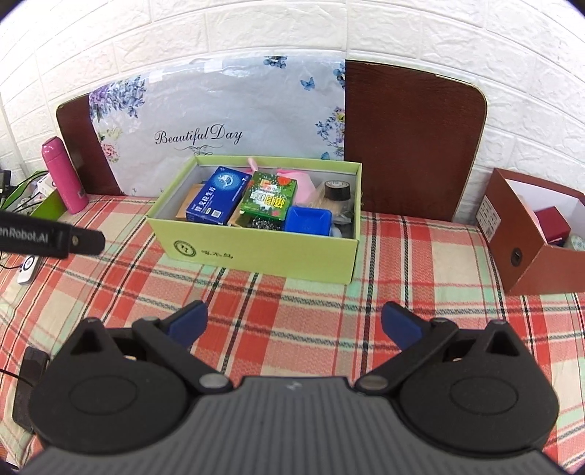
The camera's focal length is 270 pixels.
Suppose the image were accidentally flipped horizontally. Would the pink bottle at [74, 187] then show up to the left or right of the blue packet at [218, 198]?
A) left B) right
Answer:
B
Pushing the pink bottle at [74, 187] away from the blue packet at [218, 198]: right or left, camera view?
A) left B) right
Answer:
A
